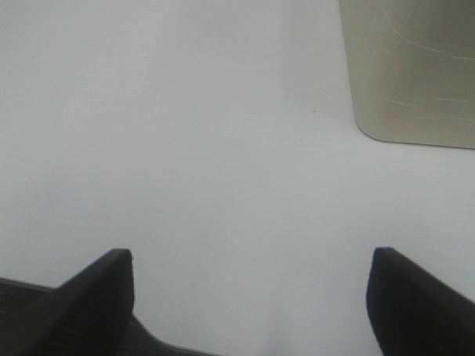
> How far is the beige bin seen at [423, 70] from me, looking through this camera? Round it.
The depth is 33 cm.
> Is the beige bin seen at [423, 70] right of the gripper or left of it?
Easy: right.
> up/down in my cam frame to face the beige bin seen at [423, 70]
Up.
